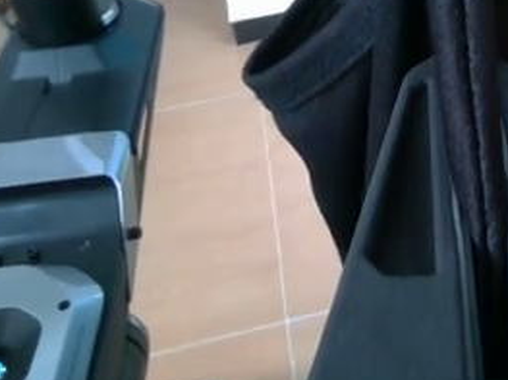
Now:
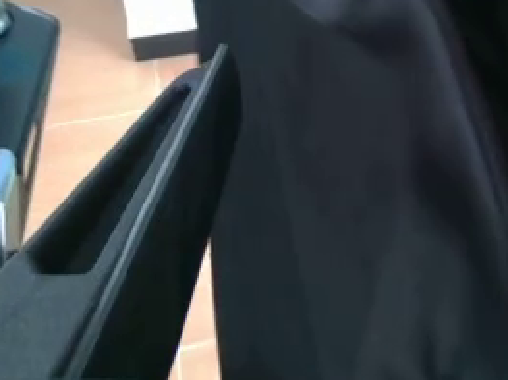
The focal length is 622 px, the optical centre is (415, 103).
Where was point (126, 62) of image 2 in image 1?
[228, 46]
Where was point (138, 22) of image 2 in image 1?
[235, 7]
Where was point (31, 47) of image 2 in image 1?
[140, 33]
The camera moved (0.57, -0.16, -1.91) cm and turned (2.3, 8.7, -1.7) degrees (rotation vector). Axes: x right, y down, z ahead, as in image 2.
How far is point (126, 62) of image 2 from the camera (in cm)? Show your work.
In image 1: (228, 46)
Lens distortion: small
Corrected for the turn = (228, 46) rotated by (-2.3, -8.7, 1.7) degrees = (122, 61)
Disparity in x = 122 − 126 = -4 px, too small to triangulate
Depth by eye ≈ 193.9 cm
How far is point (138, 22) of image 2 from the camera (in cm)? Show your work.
In image 1: (235, 7)
Lens distortion: small
Corrected for the turn = (235, 7) rotated by (-2.3, -8.7, 1.7) degrees = (131, 21)
Disparity in x = 131 − 138 = -7 px, too small to triangulate
Depth by eye ≈ 195.5 cm
